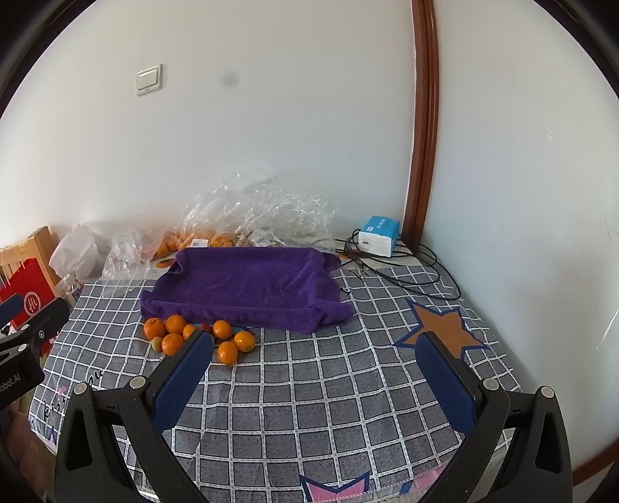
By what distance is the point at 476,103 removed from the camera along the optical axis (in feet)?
1.173

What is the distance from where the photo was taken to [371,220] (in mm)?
658

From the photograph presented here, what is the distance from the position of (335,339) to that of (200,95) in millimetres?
672

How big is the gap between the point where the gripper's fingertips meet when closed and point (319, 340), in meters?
0.254

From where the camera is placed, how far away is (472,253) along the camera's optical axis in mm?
483

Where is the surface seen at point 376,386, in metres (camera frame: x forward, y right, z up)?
(0.289, 0.085, -0.168)

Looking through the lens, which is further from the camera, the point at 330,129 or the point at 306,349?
the point at 330,129

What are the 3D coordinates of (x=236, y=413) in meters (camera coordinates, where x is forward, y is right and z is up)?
(0.252, -0.101, -0.194)

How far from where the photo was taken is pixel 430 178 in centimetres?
62.0

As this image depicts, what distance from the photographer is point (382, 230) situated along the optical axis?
59.5 cm

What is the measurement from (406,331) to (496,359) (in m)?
0.193

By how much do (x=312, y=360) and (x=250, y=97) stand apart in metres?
0.624

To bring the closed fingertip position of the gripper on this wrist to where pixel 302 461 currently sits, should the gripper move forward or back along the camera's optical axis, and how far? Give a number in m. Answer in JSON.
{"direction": "forward", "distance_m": 0.075}

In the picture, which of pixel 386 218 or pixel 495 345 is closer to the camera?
pixel 495 345

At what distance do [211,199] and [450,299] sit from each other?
64.2 centimetres

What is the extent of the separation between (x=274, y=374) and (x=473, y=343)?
1.140 feet

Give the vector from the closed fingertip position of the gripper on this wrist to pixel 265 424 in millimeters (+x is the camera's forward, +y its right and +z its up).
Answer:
(114, -62, -164)

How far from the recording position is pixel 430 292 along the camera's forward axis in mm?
478

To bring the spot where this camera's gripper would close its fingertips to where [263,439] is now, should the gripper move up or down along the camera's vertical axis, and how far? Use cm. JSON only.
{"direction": "down", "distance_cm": 17.6}

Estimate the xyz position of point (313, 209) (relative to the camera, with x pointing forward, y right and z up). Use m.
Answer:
(0.576, -0.003, 0.132)

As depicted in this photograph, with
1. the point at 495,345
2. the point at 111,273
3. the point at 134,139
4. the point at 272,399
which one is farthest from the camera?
the point at 134,139

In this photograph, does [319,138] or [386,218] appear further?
[386,218]

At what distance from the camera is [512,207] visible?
33.8 centimetres

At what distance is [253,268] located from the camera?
53.1 centimetres

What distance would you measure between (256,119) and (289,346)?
55.3cm

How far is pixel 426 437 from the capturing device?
0.710ft

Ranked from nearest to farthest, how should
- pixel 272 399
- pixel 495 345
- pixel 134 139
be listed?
pixel 272 399, pixel 495 345, pixel 134 139
